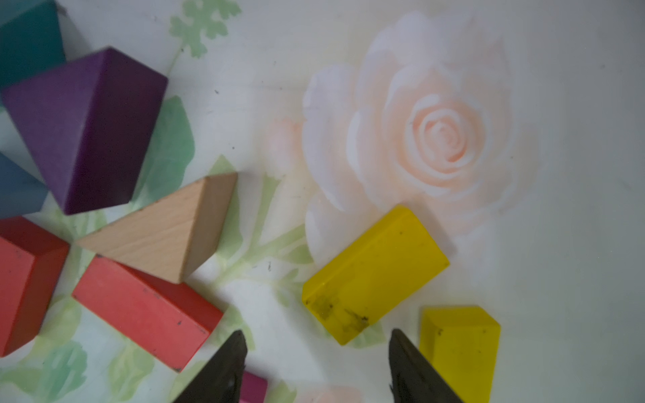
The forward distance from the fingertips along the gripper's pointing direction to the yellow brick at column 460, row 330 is 0.7 centimeters.
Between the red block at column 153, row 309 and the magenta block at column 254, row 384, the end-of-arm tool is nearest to the magenta block.
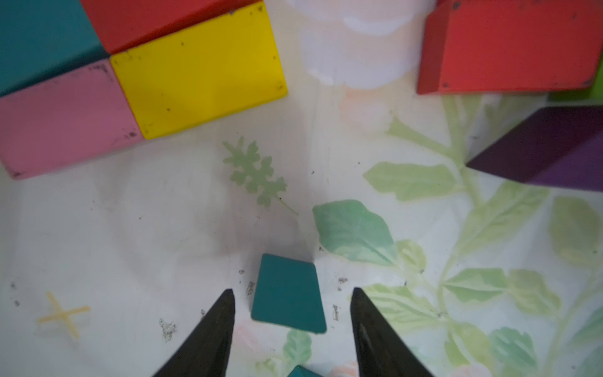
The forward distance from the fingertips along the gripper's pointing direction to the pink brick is 2.1 centimeters.
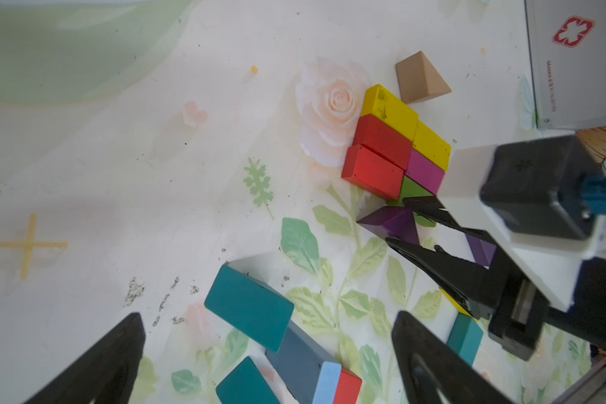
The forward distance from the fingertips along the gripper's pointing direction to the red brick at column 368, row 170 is 14.7 centimeters.
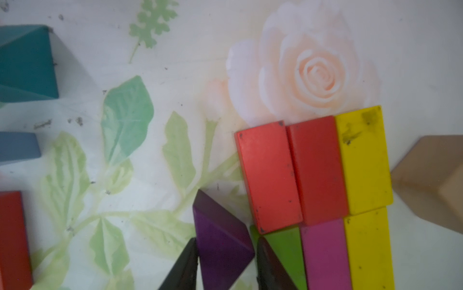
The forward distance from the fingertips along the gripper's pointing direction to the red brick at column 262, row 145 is 2.5 centimeters.
